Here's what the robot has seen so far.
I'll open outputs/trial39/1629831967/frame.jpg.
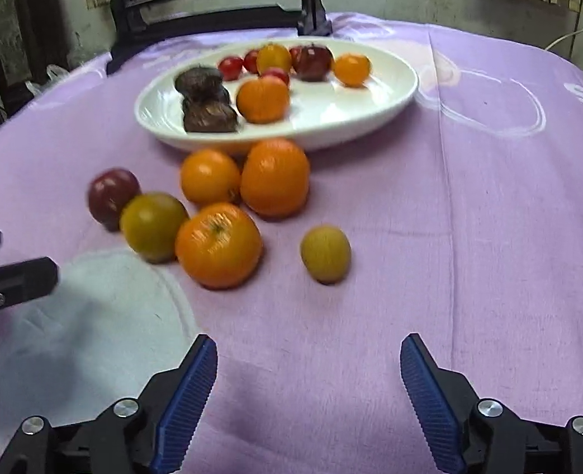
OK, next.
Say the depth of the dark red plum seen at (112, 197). I'd estimate 19.6 cm.
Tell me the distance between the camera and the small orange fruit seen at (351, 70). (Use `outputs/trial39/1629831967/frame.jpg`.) 29.1 cm or so.
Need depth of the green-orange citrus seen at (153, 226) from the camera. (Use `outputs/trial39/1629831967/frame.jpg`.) 17.4 cm, roughly.
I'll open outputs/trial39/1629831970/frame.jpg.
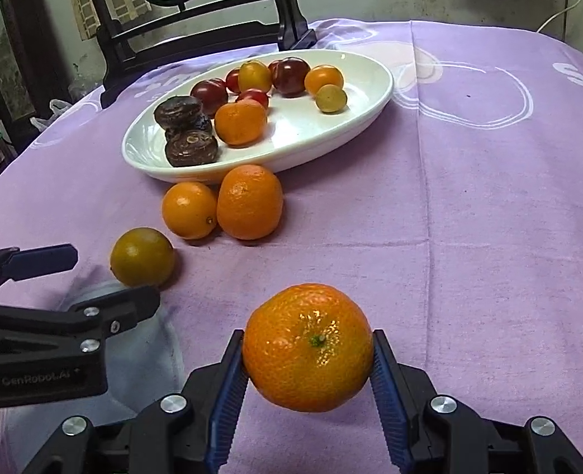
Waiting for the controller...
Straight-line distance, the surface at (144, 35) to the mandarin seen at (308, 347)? approx 145.6 cm
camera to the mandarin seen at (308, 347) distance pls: Around 9.4 cm.
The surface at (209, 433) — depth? I'd say 6.9 cm.
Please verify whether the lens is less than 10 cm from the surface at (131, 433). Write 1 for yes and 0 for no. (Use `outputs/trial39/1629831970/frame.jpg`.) 1
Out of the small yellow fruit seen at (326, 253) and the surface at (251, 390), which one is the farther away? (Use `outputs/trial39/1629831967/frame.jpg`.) the small yellow fruit seen at (326, 253)
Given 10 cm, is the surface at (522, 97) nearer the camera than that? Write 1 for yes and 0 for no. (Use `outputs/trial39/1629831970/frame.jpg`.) 0
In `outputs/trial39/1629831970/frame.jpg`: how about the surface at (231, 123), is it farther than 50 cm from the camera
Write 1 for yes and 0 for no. 0
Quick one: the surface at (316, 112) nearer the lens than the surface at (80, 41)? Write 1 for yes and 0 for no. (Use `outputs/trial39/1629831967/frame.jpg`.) 1
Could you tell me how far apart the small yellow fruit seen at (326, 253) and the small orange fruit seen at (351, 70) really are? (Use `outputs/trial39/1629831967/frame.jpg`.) Somewhere around 21.3 cm.
